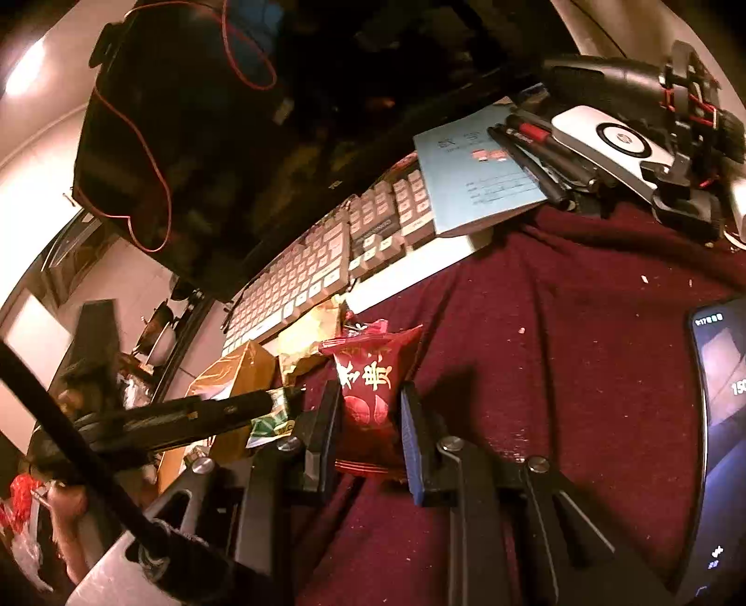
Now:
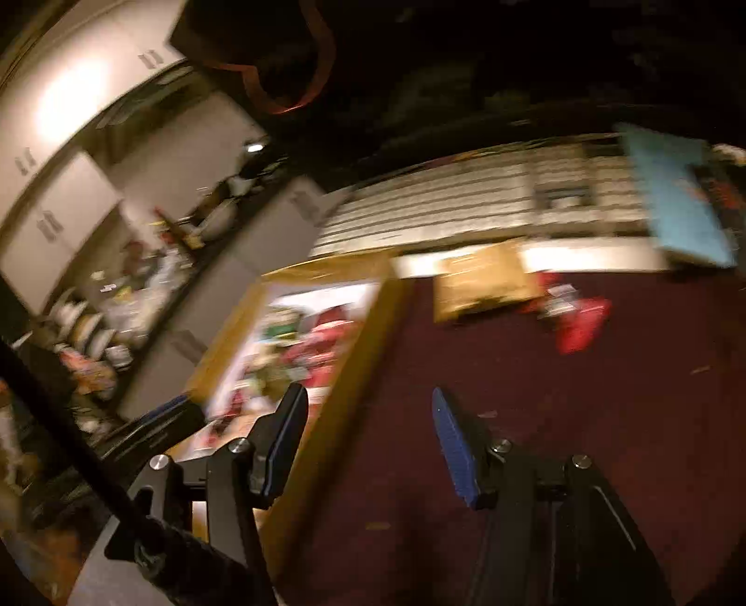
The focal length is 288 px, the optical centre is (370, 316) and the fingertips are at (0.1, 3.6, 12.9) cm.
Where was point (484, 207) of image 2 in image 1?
[316, 274]
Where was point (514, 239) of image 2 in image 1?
[338, 293]
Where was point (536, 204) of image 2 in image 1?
[349, 255]
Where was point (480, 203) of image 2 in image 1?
[314, 272]
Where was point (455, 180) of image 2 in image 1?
[300, 258]
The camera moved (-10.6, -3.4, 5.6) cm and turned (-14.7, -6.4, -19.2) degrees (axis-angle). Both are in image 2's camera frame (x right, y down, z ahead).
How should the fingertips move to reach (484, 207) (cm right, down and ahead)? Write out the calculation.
Same point in image 1: (316, 274)
Lens distortion: too large to triangulate
Depth by eye ~ 25.0 cm
Right of the camera ~ 11.0 cm
Down from the camera ~ -10.6 cm
From the fingertips = (right, down, depth) - fingertips = (11.0, -10.6, 25.0) - (0.1, 3.6, 12.9) = (10.9, -14.2, 12.1) cm
Would the fingertips close on that exact spot? no
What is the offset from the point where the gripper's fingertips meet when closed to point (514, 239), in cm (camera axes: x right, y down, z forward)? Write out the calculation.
Same point in image 1: (338, 293)
Lens distortion: too large to triangulate
Depth by eye ~ 22.8 cm
Right of the camera ~ 12.9 cm
Down from the camera ~ -6.9 cm
From the fingertips = (right, down, depth) - fingertips = (12.9, -6.9, 22.8) - (0.1, 3.6, 12.9) = (12.8, -10.5, 9.9) cm
Would the fingertips close on that exact spot? no
